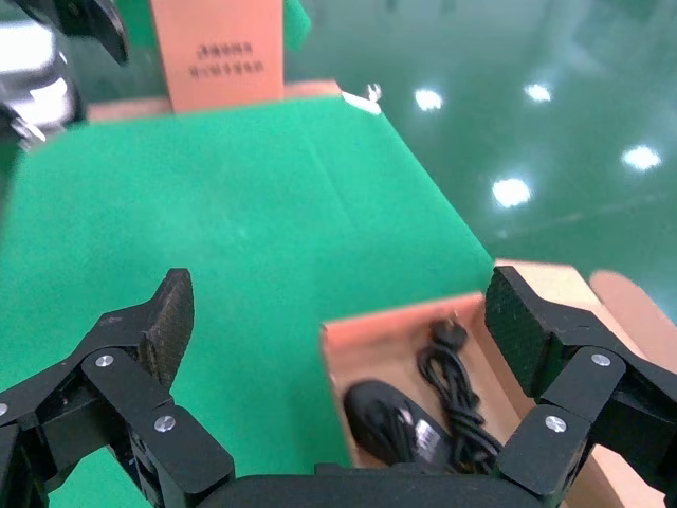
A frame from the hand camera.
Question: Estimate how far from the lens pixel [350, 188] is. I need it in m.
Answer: 0.660 metres

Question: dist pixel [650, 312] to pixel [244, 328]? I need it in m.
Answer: 0.467 metres

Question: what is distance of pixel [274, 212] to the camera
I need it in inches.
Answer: 24.1 inches

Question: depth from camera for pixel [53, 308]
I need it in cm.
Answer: 47.6 centimetres

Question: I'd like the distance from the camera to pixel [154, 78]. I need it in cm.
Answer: 201.0 centimetres

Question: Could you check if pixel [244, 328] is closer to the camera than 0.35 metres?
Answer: no

